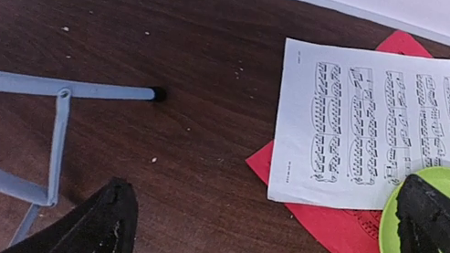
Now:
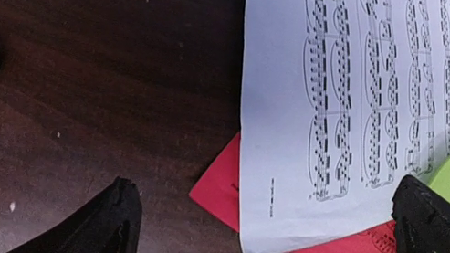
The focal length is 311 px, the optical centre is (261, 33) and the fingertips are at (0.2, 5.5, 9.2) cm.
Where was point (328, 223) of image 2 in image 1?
[322, 196]
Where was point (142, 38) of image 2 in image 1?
[233, 93]
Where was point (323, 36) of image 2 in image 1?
[324, 96]
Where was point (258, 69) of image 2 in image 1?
[286, 109]
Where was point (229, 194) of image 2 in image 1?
[266, 166]
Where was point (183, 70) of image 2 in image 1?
[251, 108]
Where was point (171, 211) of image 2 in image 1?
[235, 171]
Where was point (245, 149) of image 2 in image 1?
[276, 145]
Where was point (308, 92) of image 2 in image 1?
[313, 122]
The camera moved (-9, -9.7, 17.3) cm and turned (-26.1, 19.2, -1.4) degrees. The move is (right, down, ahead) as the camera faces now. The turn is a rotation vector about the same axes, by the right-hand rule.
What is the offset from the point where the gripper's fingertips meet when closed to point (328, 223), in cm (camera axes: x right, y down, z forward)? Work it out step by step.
In image 1: (322, 196)
Lens distortion: noticeable, but triangulation still works here
Corrected for the turn = (322, 196) rotated by (26.1, -19.2, 1.4) degrees = (212, 40)
Parallax in y = 40 - 223 = -183 px
Pixels from centre = 40 - 33 = 7 px
Depth = (focal length * move down - pixels from centre * move ahead) / parallax = (311 * (-9.7) - 7 * 17.3) / (-183) = (-3016.7 - 121.1) / (-183) = -3137.8 / (-183) = 17.1 cm
Right of the camera: about 4.4 cm
Down from the camera: about 12.2 cm
From the fingertips = (right, down, depth) - fingertips = (4.4, 12.2, 17.1) - (0.2, 5.5, 9.2) = (4.2, 6.7, 7.9) cm
Between the fingers? no
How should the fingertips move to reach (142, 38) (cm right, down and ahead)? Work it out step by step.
In image 1: (233, 93)
Lens distortion: small
Corrected for the turn = (233, 93) rotated by (26.1, -19.2, 1.4) degrees = (117, -56)
Parallax in y = -56 - 38 = -94 px
Pixels from centre = -56 - 33 = -89 px
Depth = (focal length * move down - pixels from centre * move ahead) / parallax = (311 * (-9.7) - (-89) * 17.3) / (-94) = (-3016.7 - (-1539.7)) / (-94) = -1477 / (-94) = 15.7 cm
Right of the camera: about -6.3 cm
Down from the camera: about 0.3 cm
From the fingertips = (right, down, depth) - fingertips = (-6.3, 0.3, 15.7) - (0.2, 5.5, 9.2) = (-6.5, -5.2, 6.5) cm
Between the fingers? no
